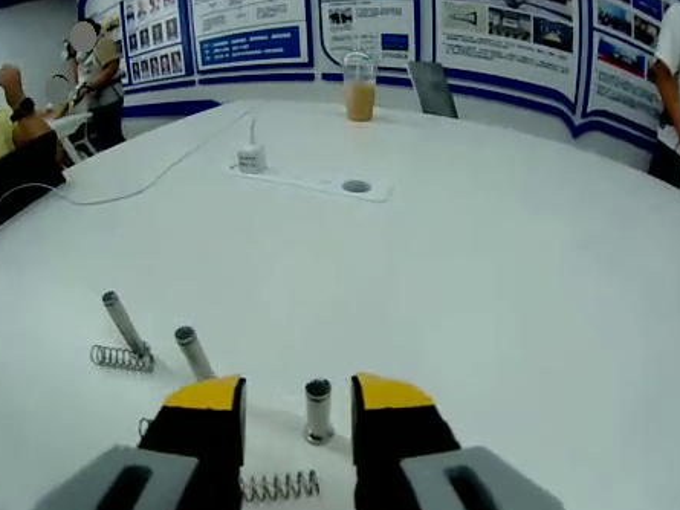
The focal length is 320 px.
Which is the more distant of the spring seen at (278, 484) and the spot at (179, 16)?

The spot at (179, 16), I'd say.

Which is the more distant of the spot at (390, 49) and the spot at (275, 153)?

The spot at (390, 49), I'd say.

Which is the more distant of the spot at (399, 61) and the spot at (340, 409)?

The spot at (399, 61), I'd say.

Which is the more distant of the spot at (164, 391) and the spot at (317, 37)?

The spot at (317, 37), I'd say.

